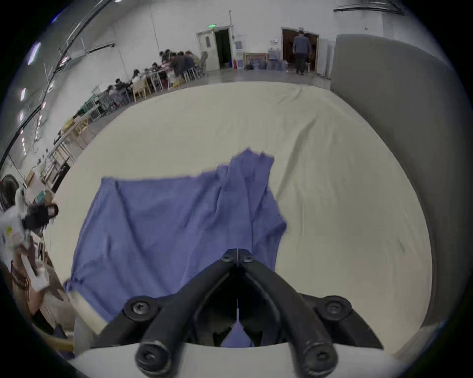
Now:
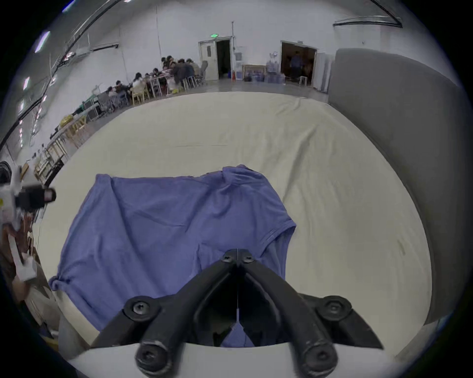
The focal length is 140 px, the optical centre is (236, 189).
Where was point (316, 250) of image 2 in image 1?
[309, 244]
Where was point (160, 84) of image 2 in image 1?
[160, 78]
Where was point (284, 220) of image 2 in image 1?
[279, 214]
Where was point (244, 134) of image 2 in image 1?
[242, 127]
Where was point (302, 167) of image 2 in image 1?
[300, 159]
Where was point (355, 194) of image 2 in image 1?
[354, 186]
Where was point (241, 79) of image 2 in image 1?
[242, 68]
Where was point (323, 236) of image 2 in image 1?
[318, 230]
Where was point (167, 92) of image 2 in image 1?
[169, 86]
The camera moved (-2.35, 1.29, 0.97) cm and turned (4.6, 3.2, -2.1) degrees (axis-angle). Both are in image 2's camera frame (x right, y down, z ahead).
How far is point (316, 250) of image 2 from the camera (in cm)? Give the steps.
Match in image 1: (309, 244)
Lens distortion: too large to triangulate
Depth ≈ 19.6 cm
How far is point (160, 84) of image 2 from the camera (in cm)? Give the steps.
Match in image 1: (160, 78)
Lens distortion: too large to triangulate
Depth ≈ 350.5 cm
